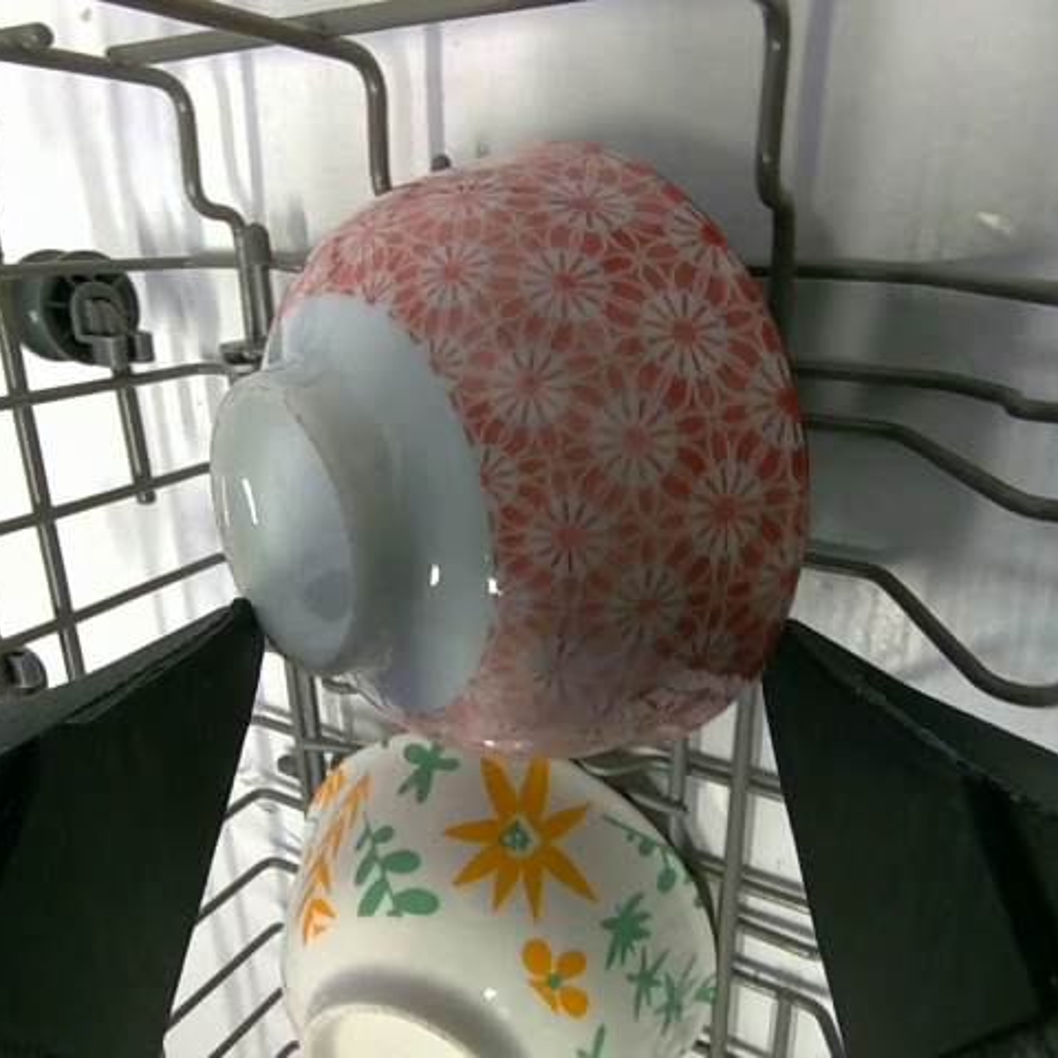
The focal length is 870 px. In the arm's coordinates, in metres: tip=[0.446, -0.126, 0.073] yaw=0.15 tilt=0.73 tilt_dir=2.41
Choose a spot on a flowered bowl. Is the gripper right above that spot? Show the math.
Flowered bowl: pixel (486, 909)
Going straight down, the gripper lands at: (513, 637)
Error right in the image ~ -0.014 m
Error up in the image ~ -0.072 m
Image right, in the arm's axes = (cos(yaw), sin(yaw)) = (cos(0.15), sin(0.15)) = (0.989, 0.149)
Image up, in the arm's axes = (-sin(yaw), cos(yaw)) = (-0.149, 0.989)
Move = error right * image right + error up * image up = -0.014 * (0.989, 0.149) + (-0.072) * (-0.149, 0.989) = (-0.003, -0.073) m
New position = tip + move = (0.446, -0.126) + (-0.003, -0.073) = (0.443, -0.199) m
Length of the move = sqrt((-0.003)**2 + (-0.073)**2) = 0.073 m
Lined up (within 0.02 m)? 0.073 >= 0.02, so no
